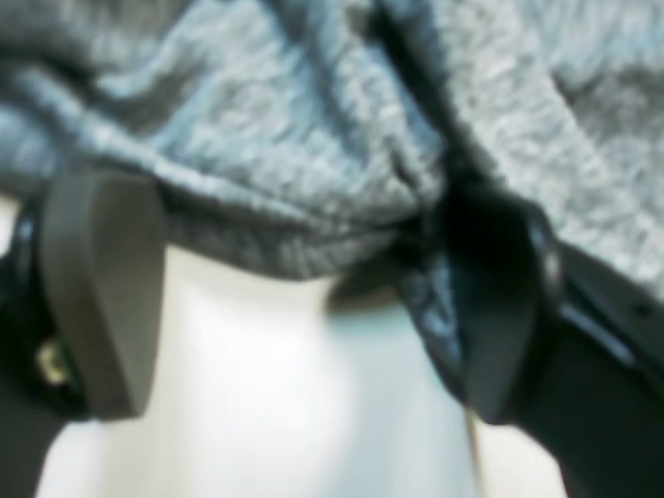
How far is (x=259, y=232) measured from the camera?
0.108 meters

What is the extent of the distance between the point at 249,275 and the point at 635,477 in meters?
0.077

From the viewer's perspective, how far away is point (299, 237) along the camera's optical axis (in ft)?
0.351

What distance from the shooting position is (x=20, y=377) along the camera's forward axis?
2.98 inches

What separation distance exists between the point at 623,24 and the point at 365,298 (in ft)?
0.296

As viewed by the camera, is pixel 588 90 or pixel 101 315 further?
pixel 588 90

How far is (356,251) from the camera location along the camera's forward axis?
11.4 cm

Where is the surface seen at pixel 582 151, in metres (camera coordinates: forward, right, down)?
(0.113, 0.048, -0.019)

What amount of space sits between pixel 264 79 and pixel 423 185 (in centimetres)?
3.8

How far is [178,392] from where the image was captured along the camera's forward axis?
0.116m

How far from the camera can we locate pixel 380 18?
113mm

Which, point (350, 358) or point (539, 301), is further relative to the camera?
point (350, 358)

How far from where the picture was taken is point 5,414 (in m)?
0.073

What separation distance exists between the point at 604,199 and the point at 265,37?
0.240 feet

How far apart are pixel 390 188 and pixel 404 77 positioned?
0.93 inches

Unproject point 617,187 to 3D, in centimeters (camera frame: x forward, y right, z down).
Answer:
(11.7, 5.6, -1.2)

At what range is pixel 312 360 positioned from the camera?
0.119 m

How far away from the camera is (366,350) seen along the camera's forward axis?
0.392ft

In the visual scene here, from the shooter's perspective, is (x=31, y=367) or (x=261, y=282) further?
(x=261, y=282)

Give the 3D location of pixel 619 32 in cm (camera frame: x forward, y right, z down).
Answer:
(14.0, 6.7, -5.1)

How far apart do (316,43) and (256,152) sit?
0.082ft
